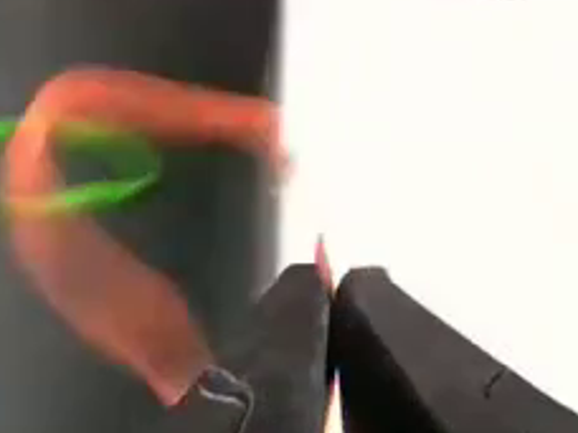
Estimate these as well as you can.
Depth reading at point column 82, row 16 (millimetres)? Answer in a sentence.
The depth is 343 mm.
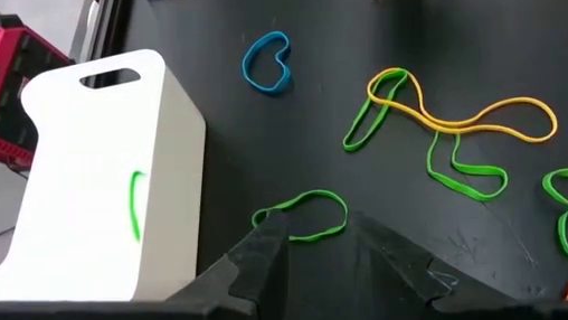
Depth reading at point column 7, row 48 (millimetres)? Answer in a sentence.
The depth is 1345 mm.
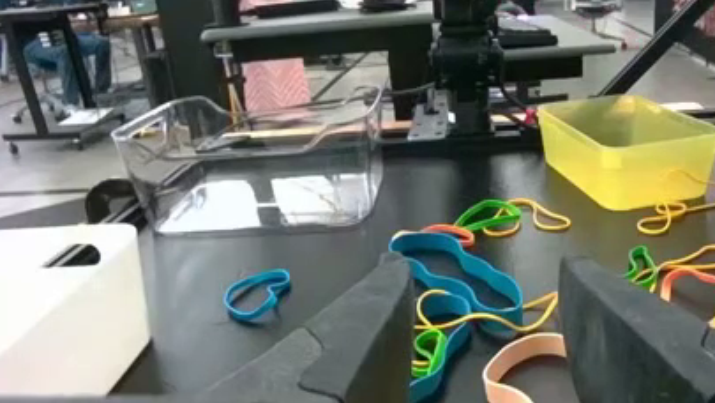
Depth reading at point column 64, row 375 (millimetres)? Answer in a sentence.
The depth is 342 mm.
